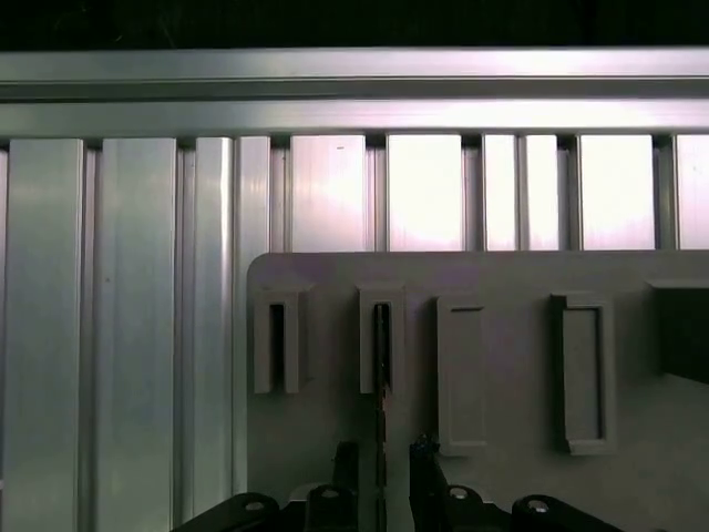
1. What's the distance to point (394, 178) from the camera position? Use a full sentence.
Seen from the camera, point (394, 178) lies at a depth of 18.0 centimeters.
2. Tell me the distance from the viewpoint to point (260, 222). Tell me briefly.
Looking through the camera, point (260, 222) is about 18.0 centimeters away.
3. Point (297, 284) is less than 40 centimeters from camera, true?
Yes
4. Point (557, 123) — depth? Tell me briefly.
The depth of point (557, 123) is 18.0 centimeters.
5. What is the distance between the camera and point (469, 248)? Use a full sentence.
From the viewpoint of this photo, point (469, 248) is 18.0 centimeters away.
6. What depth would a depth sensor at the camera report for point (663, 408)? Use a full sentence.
The distance between the camera and point (663, 408) comes out to 17.1 centimeters.
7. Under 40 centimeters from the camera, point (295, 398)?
Yes
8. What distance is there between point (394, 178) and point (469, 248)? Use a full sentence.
Measured in 3D, the distance from point (394, 178) to point (469, 248) is 4.2 centimeters.
